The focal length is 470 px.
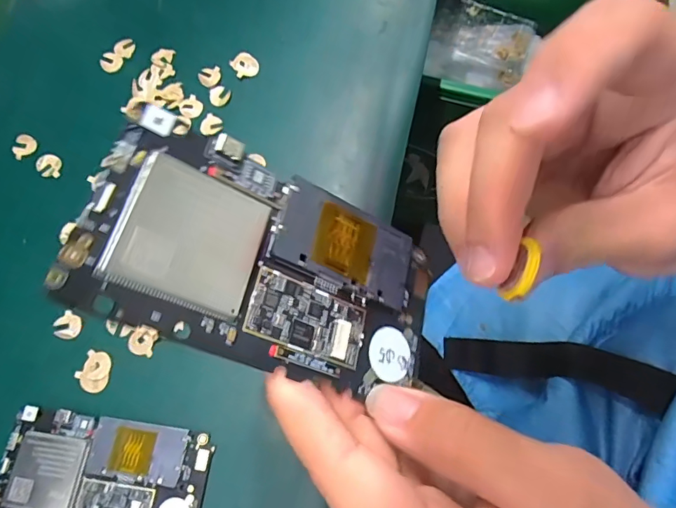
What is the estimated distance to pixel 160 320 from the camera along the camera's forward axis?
0.432ft

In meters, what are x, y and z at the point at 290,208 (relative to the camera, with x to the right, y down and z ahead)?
(-0.016, -0.016, 0.162)

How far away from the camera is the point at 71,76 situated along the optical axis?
38.2cm

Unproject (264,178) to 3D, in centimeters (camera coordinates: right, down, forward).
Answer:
(-2.6, -2.6, 16.2)

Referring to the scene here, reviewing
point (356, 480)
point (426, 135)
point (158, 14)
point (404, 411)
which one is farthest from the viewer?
point (426, 135)

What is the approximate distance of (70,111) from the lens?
37.3cm

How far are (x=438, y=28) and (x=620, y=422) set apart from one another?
571mm

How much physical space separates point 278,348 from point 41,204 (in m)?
0.29

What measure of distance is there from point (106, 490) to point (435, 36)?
2.146 feet

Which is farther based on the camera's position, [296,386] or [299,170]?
[299,170]

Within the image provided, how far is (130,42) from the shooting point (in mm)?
395

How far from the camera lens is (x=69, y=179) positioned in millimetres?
355

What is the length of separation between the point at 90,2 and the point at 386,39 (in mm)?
261

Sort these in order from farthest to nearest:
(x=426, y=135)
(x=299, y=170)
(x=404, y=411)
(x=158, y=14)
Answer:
(x=426, y=135) > (x=158, y=14) > (x=299, y=170) > (x=404, y=411)

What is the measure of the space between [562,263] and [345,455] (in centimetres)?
9.1

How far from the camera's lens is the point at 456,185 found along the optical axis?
0.523 feet

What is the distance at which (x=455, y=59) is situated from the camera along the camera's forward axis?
0.68 metres

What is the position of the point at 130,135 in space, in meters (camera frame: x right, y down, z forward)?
(-0.062, -0.035, 0.139)

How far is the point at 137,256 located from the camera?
130 mm

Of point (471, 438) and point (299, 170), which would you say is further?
point (299, 170)

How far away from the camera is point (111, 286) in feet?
0.41

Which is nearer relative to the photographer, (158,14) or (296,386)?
(296,386)

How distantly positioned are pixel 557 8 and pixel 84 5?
0.65 metres
